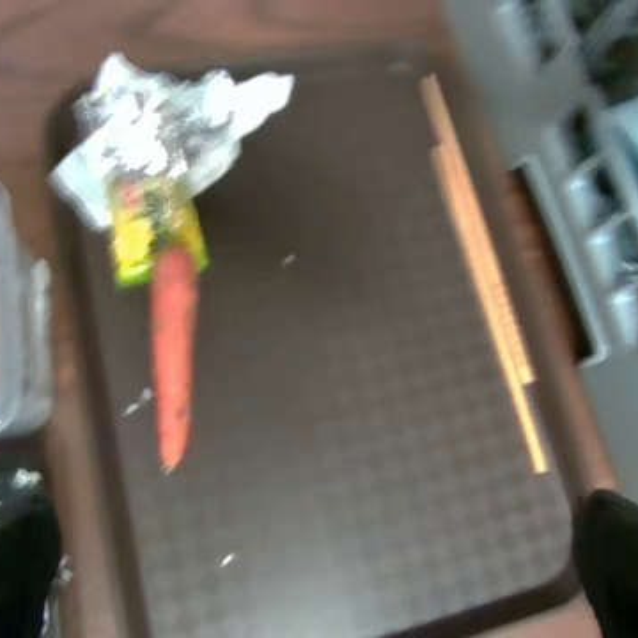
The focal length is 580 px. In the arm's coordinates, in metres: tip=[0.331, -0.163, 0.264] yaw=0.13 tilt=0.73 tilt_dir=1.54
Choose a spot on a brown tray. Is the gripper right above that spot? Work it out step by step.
Brown tray: at (355, 514)
Where the gripper would land: (251, 485)
Error right in the picture ≈ 0.064 m
Error up in the picture ≈ -0.016 m
Picture right, in the arm's axes = (cos(yaw), sin(yaw)) = (cos(0.13), sin(0.13)) = (0.992, 0.130)
Picture up, in the arm's axes = (-sin(yaw), cos(yaw)) = (-0.130, 0.992)
Move = error right × picture right + error up × picture up = 0.064 × (0.992, 0.130) + (-0.016) × (-0.130, 0.992) = (0.066, -0.008) m
Target = tip + move = (0.331, -0.163) + (0.066, -0.008) = (0.397, -0.171) m
Distance to move = √(0.066² + (-0.008)²) = 0.066 m
Lined up (within 0.02 m)? 0.066 ≥ 0.02, so no
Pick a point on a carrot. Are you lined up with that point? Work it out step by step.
Carrot: at (174, 277)
Where the gripper would land: (251, 485)
Error right in the picture ≈ -0.053 m
Error up in the picture ≈ 0.123 m
Picture right, in the arm's axes = (cos(yaw), sin(yaw)) = (cos(0.13), sin(0.13)) = (0.992, 0.130)
Picture up, in the arm's axes = (-sin(yaw), cos(yaw)) = (-0.130, 0.992)
Move = error right × picture right + error up × picture up = -0.053 × (0.992, 0.130) + 0.123 × (-0.130, 0.992) = (-0.069, 0.115) m
Target = tip + move = (0.331, -0.163) + (-0.069, 0.115) = (0.262, -0.048) m
Distance to move = √((-0.069)² + 0.115²) = 0.134 m
Lined up (within 0.02 m)? 0.134 ≥ 0.02, so no
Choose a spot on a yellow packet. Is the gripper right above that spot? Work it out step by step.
Yellow packet: at (155, 211)
Where the gripper would land: (251, 485)
Error right in the picture ≈ -0.070 m
Error up in the picture ≈ 0.169 m
Picture right, in the arm's axes = (cos(yaw), sin(yaw)) = (cos(0.13), sin(0.13)) = (0.992, 0.130)
Picture up, in the arm's axes = (-sin(yaw), cos(yaw)) = (-0.130, 0.992)
Move = error right × picture right + error up × picture up = -0.070 × (0.992, 0.130) + 0.169 × (-0.130, 0.992) = (-0.091, 0.159) m
Target = tip + move = (0.331, -0.163) + (-0.091, 0.159) = (0.240, -0.004) m
Distance to move = √((-0.091)² + 0.159²) = 0.183 m
Lined up (within 0.02 m)? 0.183 ≥ 0.02, so no
